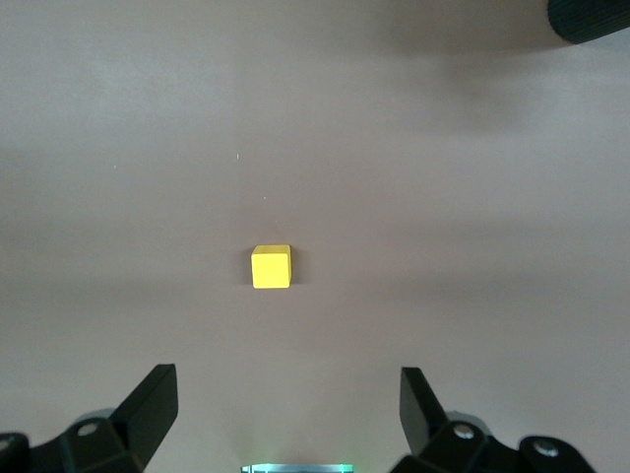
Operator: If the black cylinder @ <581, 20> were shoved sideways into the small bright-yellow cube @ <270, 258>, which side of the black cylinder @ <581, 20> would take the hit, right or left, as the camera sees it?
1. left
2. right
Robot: 1. left
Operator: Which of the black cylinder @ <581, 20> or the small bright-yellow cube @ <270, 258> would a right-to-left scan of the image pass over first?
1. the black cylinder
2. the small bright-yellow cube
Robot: 1. the black cylinder
